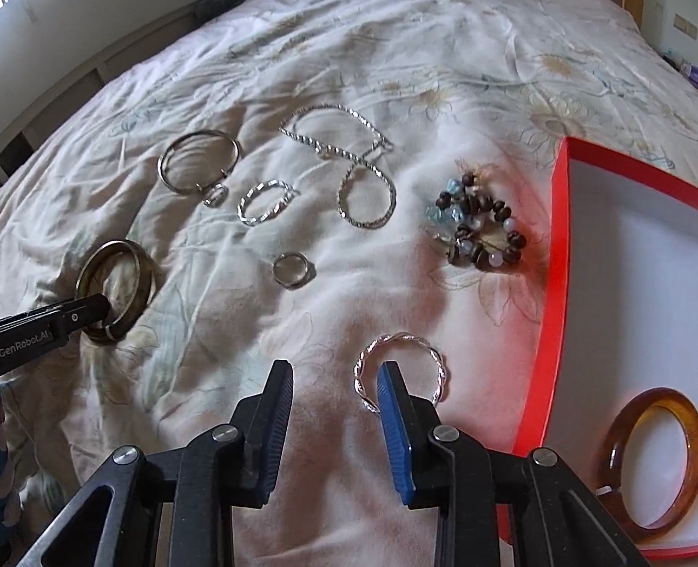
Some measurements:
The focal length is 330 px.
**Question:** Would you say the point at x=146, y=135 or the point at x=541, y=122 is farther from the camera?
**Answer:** point at x=146, y=135

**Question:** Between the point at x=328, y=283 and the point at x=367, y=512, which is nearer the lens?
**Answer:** point at x=367, y=512

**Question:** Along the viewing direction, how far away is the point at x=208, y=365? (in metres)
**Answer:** 0.156

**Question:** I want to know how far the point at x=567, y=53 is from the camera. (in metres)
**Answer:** 0.340

